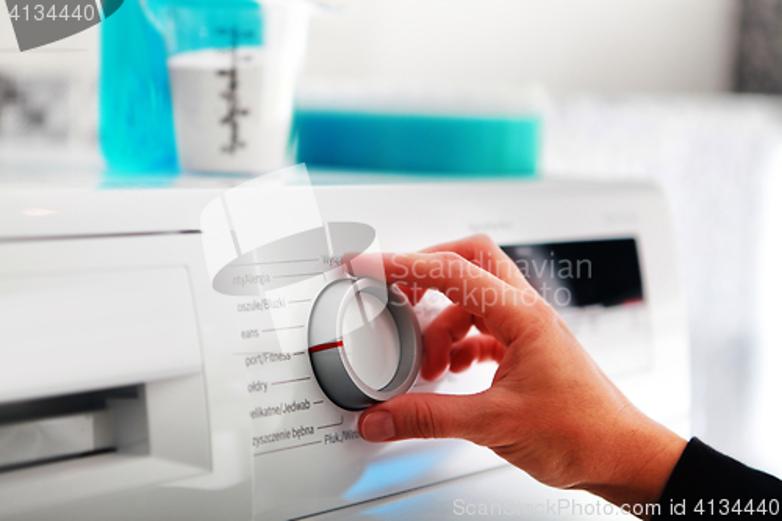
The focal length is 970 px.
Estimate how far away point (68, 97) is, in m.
0.646
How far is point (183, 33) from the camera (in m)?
0.476
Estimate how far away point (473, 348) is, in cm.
44.8
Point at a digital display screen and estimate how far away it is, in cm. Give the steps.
Position in the image: (582, 271)
Edges: (502, 249), (640, 277)
Apparent size = sqrt((640 - 502)**2 + (277 - 249)**2) = 141 px
Actual size ~ 7.3 cm
Distance = focal length * actual size / apparent size = 970 * 7.3 / 141 = 50.2 cm
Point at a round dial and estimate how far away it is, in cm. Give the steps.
Position in the image: (363, 343)
Edges: (355, 280), (371, 404)
Apparent size = sqrt((371 - 355)**2 + (404 - 280)**2) = 125 px
Actual size ~ 5.2 cm
Distance = focal length * actual size / apparent size = 970 * 5.2 / 125 = 40.4 cm
